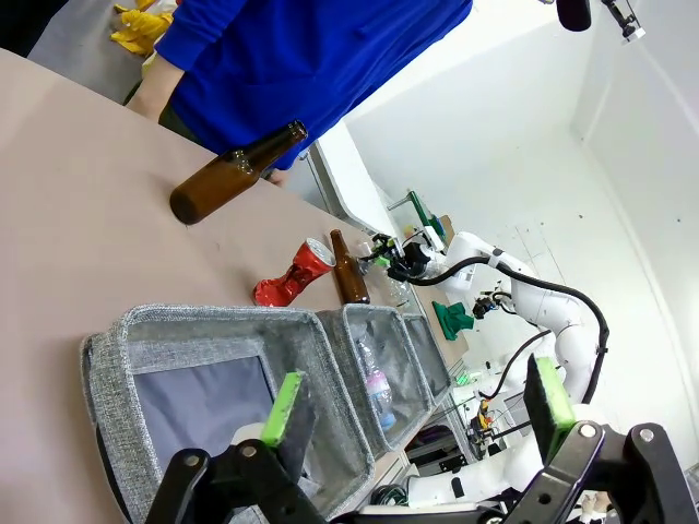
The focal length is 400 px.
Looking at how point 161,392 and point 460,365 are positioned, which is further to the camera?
point 460,365

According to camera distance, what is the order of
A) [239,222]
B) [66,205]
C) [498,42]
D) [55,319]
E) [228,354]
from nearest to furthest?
[55,319] → [66,205] → [228,354] → [239,222] → [498,42]

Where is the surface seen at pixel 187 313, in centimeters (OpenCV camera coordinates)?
(-13.1, 3.7, 30.0)

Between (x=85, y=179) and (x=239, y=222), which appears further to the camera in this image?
(x=239, y=222)

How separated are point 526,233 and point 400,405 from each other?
2.997m

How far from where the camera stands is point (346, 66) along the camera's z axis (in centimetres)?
64.5

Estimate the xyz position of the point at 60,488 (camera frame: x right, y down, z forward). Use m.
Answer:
(-0.204, 0.156, 0.193)

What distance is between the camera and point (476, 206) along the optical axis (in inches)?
137.14

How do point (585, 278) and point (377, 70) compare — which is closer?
point (377, 70)

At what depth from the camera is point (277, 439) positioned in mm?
99

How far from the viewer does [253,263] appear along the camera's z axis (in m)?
0.592

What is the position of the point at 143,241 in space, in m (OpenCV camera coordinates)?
(-0.226, -0.029, 0.395)

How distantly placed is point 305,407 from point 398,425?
61.6 cm

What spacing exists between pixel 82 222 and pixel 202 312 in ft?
0.519

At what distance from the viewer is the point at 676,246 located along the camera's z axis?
2.367 metres

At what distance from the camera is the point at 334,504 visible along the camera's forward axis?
0.367 m

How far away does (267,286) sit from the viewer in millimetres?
532

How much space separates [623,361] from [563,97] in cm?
231.3

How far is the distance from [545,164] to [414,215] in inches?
57.89

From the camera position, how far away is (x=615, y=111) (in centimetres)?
256.7

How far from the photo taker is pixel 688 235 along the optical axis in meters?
2.185

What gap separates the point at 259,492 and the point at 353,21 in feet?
2.284

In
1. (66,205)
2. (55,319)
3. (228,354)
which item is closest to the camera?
(55,319)
